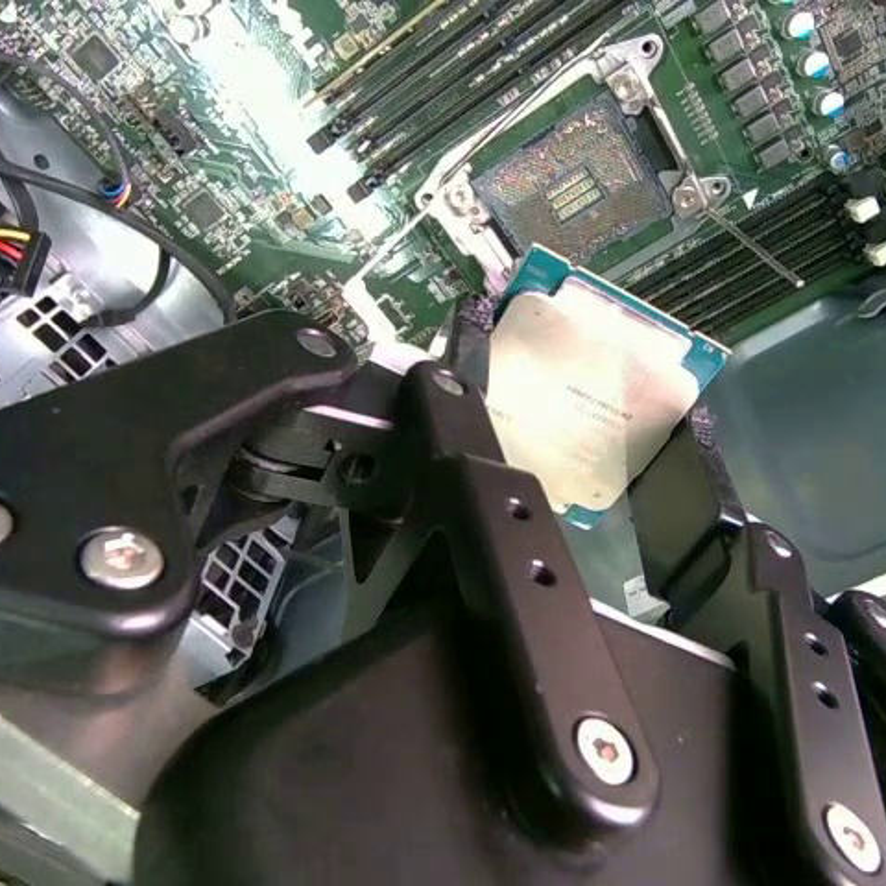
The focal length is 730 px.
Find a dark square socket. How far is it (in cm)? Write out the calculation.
Position in the image: (565, 183)
Edges: (505, 231), (642, 151)
Apparent size = sqrt((642 - 505)^2 + (231 - 151)^2) = 159 px
Actual size ≈ 5.8 cm
Depth = focal length * actual size / apparent size = 730 * 5.8 / 159 = 26.6 cm
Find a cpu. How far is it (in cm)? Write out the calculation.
Position in the image: (600, 397)
Edges: (490, 345), (663, 444)
Apparent size = sqrt((663 - 490)^2 + (444 - 345)^2) = 199 px
Actual size ≈ 4.2 cm
Depth = focal length * actual size / apparent size = 730 * 4.2 / 199 = 15.4 cm
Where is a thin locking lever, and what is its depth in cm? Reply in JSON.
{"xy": [776, 263], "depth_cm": 28.7}
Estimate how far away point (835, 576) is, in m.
0.197
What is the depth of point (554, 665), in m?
0.069
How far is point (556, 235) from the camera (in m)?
0.281
